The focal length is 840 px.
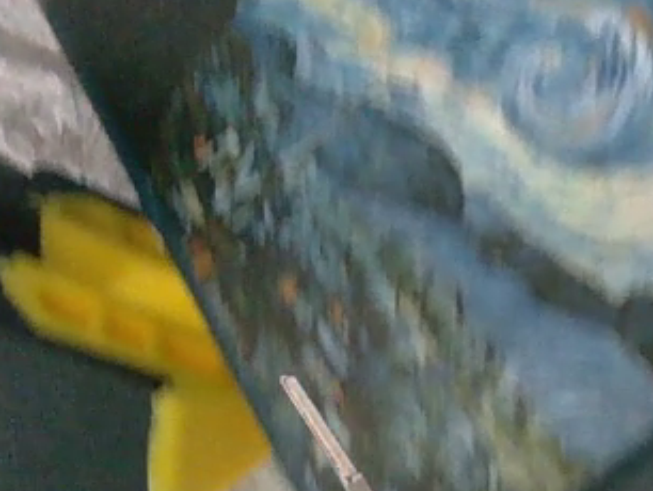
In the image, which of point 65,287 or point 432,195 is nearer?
point 432,195

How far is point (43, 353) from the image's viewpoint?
0.141 meters

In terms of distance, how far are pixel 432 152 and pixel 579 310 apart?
0.117ft

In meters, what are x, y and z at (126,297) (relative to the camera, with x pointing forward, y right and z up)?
(0.176, -0.040, -0.011)

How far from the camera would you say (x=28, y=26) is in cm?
36.2

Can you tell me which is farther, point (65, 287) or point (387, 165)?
point (65, 287)

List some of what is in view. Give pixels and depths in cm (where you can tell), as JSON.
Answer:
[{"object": "box", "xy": [622, 131], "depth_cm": 11.9}, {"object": "key", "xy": [348, 485]}]

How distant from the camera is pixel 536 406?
4.49 inches

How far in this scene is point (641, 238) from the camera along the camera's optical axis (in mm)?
111

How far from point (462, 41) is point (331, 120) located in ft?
0.084

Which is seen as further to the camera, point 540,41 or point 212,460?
point 212,460

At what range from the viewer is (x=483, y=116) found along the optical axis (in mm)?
132

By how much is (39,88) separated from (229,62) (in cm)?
21.1

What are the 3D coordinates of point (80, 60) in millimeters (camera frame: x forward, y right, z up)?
(180, -51, 38)

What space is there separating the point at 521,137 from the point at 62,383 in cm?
8.6

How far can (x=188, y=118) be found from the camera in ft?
0.518

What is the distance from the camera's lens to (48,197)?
186 millimetres

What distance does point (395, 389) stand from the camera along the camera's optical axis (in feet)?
0.405
